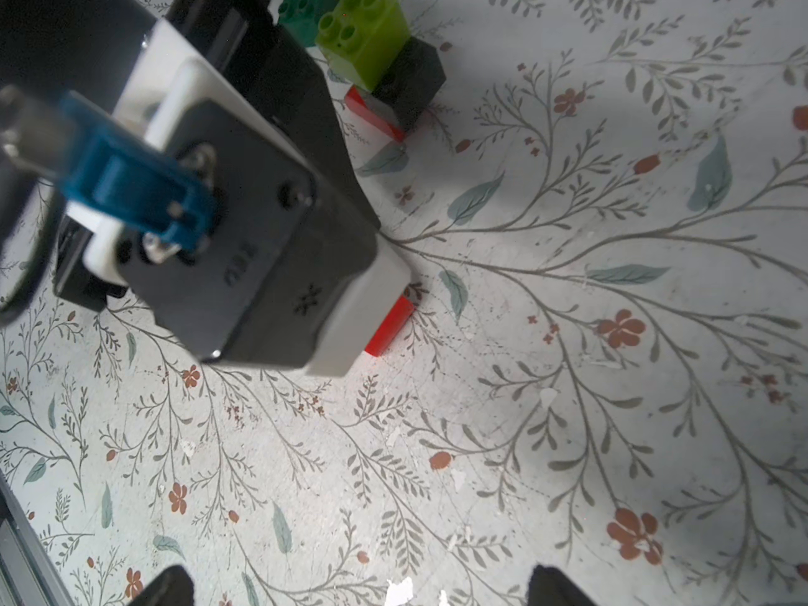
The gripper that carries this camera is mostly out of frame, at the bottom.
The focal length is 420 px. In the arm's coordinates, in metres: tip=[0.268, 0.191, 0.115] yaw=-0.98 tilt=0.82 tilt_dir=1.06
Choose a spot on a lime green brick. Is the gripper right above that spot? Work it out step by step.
Lime green brick: pixel (365, 28)
Spot straight below the gripper: (470, 530)
Error right in the image ≈ -0.022 m
Error up in the image ≈ 0.208 m
Image right, in the arm's axes = (cos(yaw), sin(yaw)) = (cos(-0.98), sin(-0.98)) = (0.557, -0.830)
Image up, in the arm's axes = (-sin(yaw), cos(yaw)) = (0.830, 0.557)
Move = error right × image right + error up × image up = -0.022 × (0.557, -0.830) + 0.208 × (0.830, 0.557) = (0.160, 0.134) m
New position = tip + move = (0.268, 0.191) + (0.160, 0.134) = (0.428, 0.325) m
Distance to move = √(0.160² + 0.134²) = 0.209 m
Lined up (within 0.02 m)? 0.209 ≥ 0.02, so no
